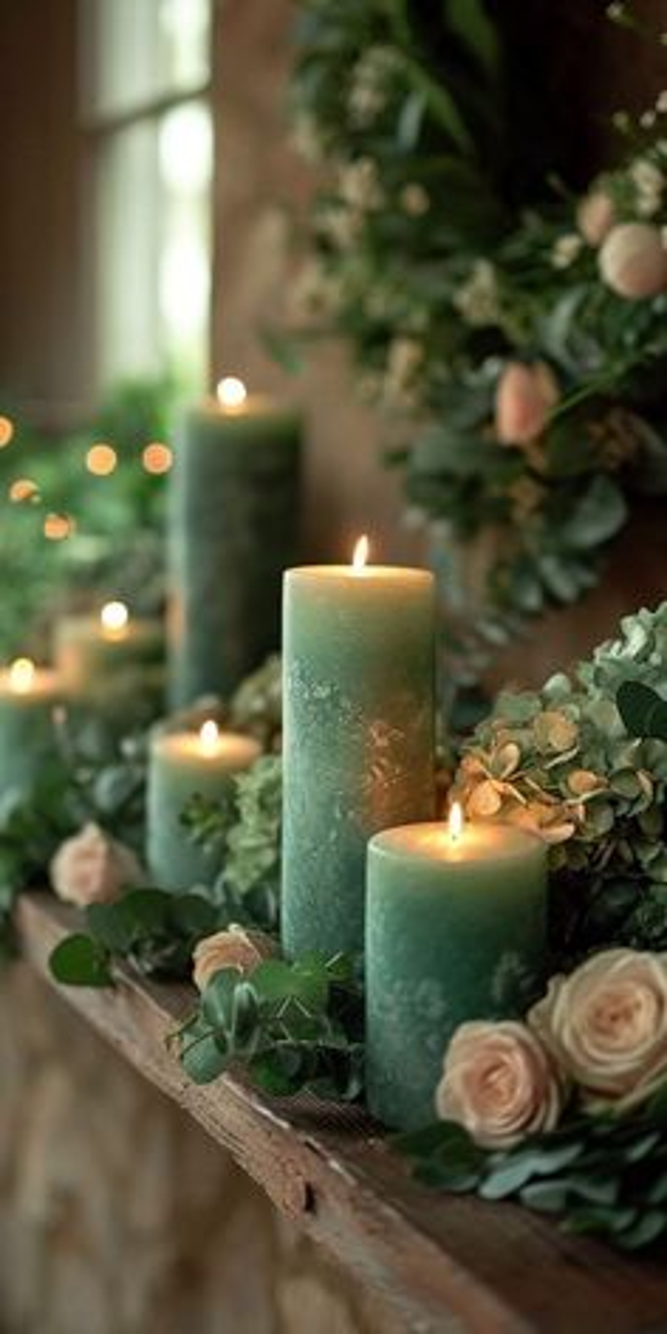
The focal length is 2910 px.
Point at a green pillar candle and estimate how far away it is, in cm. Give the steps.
Location: (351, 736)
Edge pixels: (326, 951), (374, 566)
Apparent size = sqrt((374 - 326)^2 + (951 - 566)^2) = 388 px
Real size: about 18.3 cm
Distance = focal length * real size / apparent size = 2910 * 18.3 / 388 = 137.2 cm
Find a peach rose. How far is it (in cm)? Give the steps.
Location: (498, 1083)
Edge pixels: (456, 1033), (538, 1131)
Apparent size = sqrt((538 - 456)^2 + (1131 - 1033)^2) = 128 px
Real size: about 5.5 cm
Distance = focal length * real size / apparent size = 2910 * 5.5 / 128 = 125.0 cm
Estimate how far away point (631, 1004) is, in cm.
122.7
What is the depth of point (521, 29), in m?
1.778
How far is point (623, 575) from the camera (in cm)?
170.8
